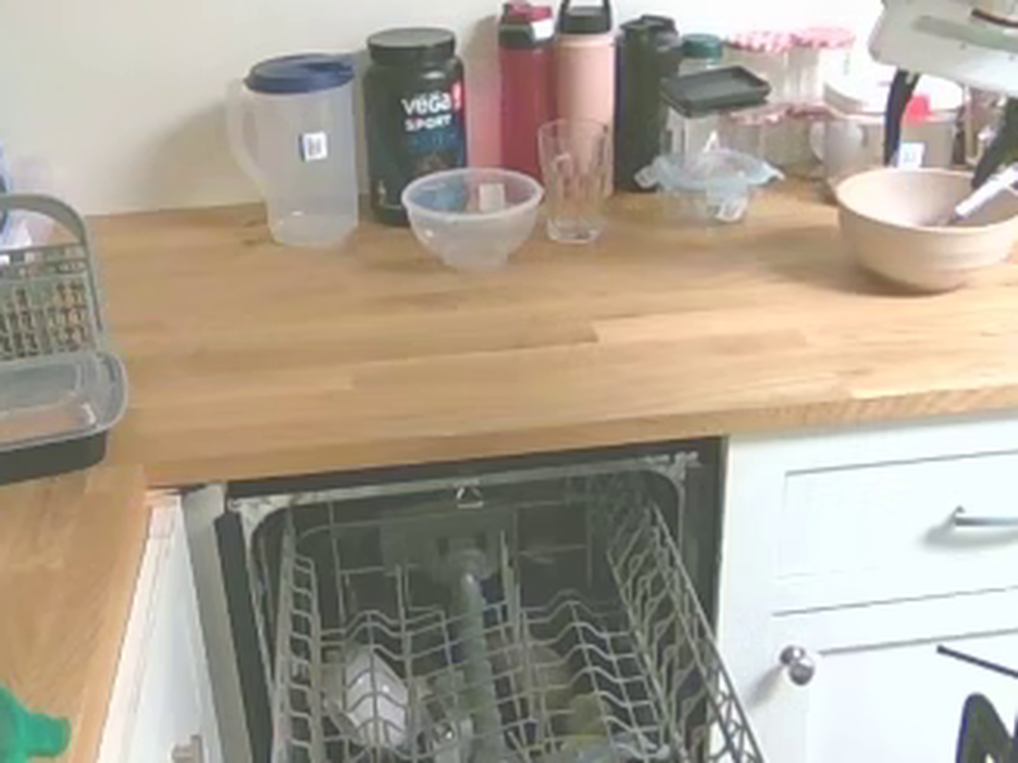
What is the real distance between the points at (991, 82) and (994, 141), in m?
0.062
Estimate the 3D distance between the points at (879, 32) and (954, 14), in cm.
6.5
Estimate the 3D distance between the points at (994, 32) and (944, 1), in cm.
5.4
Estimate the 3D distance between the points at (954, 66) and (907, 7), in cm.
7.2
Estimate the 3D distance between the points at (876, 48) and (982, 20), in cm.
9.2
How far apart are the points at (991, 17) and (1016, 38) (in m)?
0.037
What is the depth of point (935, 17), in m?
1.132
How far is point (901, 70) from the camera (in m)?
1.164
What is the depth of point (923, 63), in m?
1.149
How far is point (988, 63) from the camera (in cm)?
113.4
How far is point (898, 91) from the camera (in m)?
1.172
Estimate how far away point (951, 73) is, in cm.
114.6
